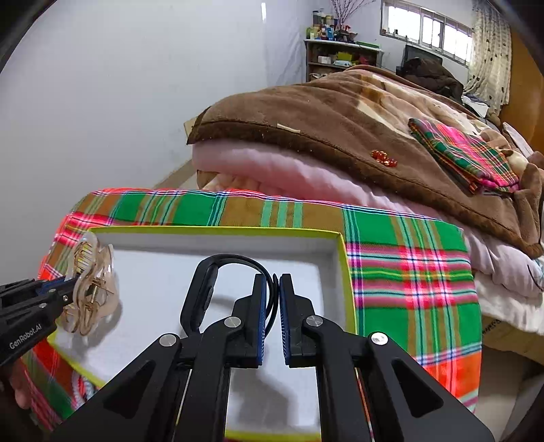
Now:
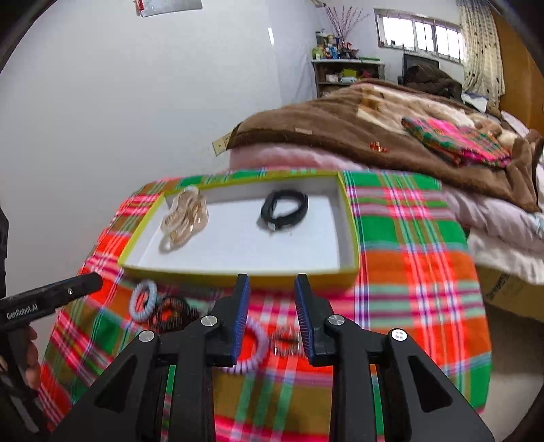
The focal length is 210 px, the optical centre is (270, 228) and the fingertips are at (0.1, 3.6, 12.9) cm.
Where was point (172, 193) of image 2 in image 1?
[104, 225]
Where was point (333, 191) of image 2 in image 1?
[327, 255]
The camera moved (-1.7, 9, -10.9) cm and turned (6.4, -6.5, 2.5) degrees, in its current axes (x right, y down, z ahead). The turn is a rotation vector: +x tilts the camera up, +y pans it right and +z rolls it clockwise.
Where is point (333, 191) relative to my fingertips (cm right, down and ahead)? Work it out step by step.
Match in image 1: (327, 255)
Lens distortion: small
With the camera's turn undone = (327, 255) rotated by (-6.4, 6.5, -2.5) degrees = (357, 278)
Parallax in y = 278 - 191 = 87 px
Pixels from centre = 278 - 228 = 50 px
Depth = (focal length * move down - pixels from centre * move ahead) / parallax = (210 * 9 - 50 * (-10.9)) / 87 = (1890 - (-545)) / 87 = 2435 / 87 = 28.0 cm
Right of the camera ≈ 8.8 cm
Down from the camera ≈ -5.1 cm
Offset = (right, down, depth) - fingertips = (8.8, -5.1, 28.0) - (0.1, 3.6, 12.9) = (8.7, -8.7, 15.1) cm
Would the fingertips close on that exact spot? no
